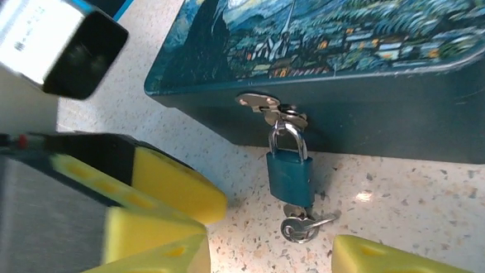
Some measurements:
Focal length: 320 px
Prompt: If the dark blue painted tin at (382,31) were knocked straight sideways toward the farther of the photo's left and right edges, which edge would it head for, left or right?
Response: Left.

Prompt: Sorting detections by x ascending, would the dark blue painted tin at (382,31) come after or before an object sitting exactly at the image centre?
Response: After.

